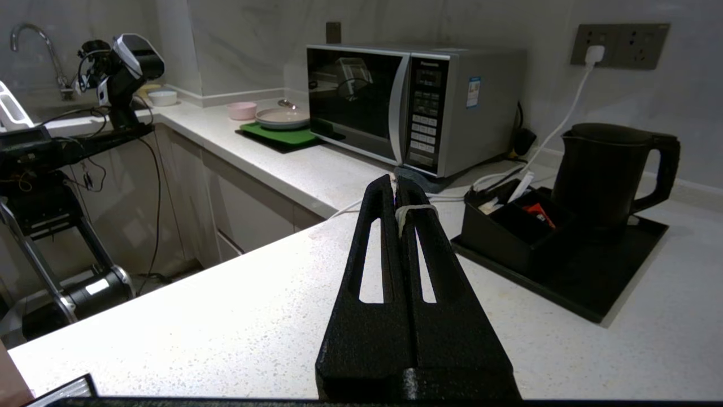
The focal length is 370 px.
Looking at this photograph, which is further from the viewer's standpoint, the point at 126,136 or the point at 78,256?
the point at 78,256

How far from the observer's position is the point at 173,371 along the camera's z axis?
40.7cm

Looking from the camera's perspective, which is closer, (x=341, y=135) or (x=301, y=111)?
(x=341, y=135)

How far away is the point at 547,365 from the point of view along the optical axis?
420mm

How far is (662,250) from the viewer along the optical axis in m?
0.626

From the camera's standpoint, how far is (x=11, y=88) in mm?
1454

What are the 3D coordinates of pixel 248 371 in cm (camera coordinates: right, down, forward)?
(-12.9, 17.9, 40.9)

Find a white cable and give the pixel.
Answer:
(576,103)

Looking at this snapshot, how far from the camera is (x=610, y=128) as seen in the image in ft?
2.061

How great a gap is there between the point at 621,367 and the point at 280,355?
0.391 metres

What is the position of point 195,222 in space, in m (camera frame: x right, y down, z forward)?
(-0.754, 0.055, 1.645)

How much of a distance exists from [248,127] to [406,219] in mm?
1187

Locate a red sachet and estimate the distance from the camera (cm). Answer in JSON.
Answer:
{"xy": [537, 212], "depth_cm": 63.6}

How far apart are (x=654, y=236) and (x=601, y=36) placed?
0.466 metres

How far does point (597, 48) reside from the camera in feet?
2.687

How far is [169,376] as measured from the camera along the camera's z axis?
1.317 ft

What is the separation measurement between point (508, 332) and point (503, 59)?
639 mm

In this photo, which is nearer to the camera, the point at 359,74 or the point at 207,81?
the point at 359,74

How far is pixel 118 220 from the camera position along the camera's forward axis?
1.512m
